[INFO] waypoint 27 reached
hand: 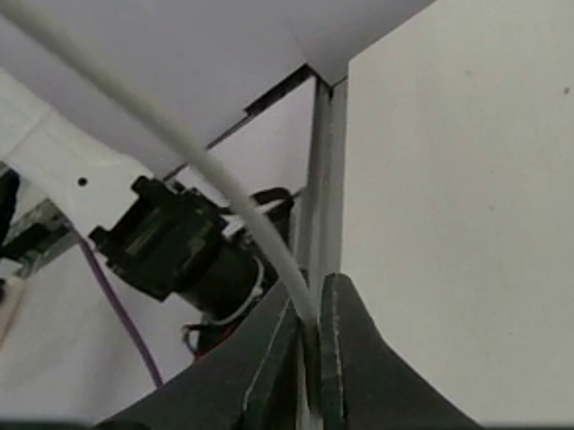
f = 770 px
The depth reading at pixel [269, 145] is 0.827 m.
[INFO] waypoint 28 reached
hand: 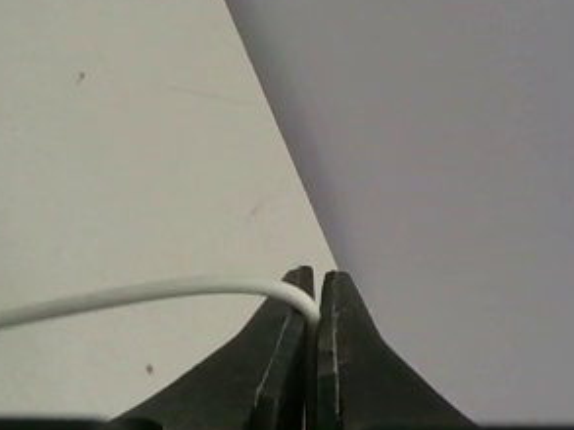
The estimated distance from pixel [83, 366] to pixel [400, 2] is 0.345 m.
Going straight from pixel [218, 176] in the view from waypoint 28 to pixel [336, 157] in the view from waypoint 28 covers 0.111 m.
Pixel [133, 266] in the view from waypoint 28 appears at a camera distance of 0.540 m.
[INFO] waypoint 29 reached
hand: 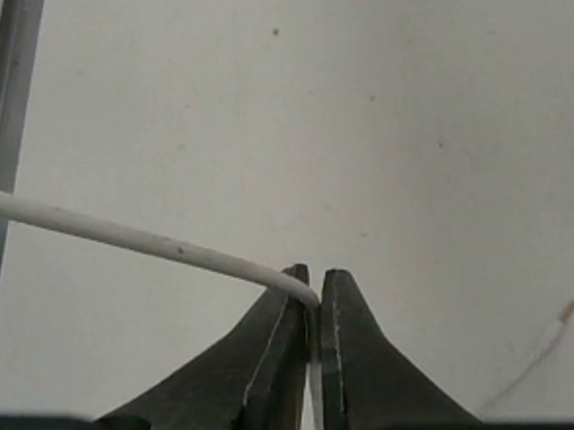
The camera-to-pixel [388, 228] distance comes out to 0.412 m.
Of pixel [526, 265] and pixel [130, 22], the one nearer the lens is pixel [526, 265].
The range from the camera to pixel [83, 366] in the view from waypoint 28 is 0.499 m.
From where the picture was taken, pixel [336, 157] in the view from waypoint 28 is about 0.664 m away.
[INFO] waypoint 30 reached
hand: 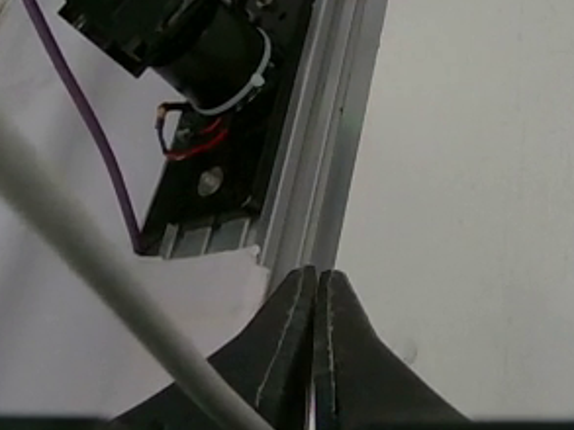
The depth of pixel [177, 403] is 0.085 m.
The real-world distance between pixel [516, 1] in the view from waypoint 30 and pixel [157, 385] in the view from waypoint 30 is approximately 0.273 m.
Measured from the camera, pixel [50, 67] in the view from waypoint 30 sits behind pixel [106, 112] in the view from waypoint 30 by 0.121 m.
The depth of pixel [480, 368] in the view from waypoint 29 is 0.351 m.
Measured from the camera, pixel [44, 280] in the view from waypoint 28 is 0.492 m away.
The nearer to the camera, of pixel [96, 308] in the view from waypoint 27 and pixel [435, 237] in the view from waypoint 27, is pixel [435, 237] in the view from waypoint 27.
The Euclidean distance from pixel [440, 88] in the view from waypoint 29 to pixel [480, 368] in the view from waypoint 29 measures 0.175 m.
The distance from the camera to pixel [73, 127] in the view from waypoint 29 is 0.568 m.
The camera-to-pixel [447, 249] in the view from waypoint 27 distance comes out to 0.520 m.
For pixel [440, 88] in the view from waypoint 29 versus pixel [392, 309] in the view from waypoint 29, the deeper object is pixel [440, 88] in the view from waypoint 29.
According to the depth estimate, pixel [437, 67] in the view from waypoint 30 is 0.397 m from the camera.
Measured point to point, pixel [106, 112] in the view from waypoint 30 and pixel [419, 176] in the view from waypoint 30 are 0.332 m apart.
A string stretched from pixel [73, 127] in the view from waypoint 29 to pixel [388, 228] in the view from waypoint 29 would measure 0.270 m.
